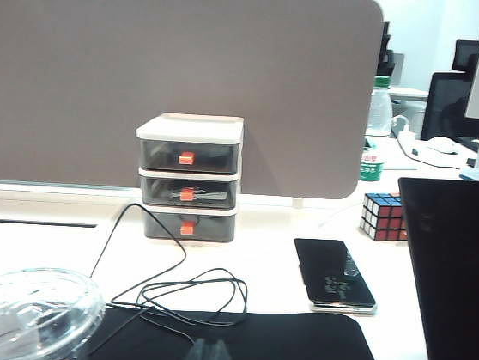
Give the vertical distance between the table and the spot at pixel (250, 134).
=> 5.1in
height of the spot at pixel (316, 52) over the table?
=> 10.4in
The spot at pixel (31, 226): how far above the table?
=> 0.0in
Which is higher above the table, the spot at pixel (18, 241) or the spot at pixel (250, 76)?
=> The spot at pixel (250, 76)
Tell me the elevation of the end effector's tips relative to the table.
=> 7.7in
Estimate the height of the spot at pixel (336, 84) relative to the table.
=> 8.5in
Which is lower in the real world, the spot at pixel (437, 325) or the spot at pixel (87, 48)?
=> The spot at pixel (437, 325)
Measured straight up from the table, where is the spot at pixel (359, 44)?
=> 11.0in
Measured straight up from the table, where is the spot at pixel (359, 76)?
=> 9.1in
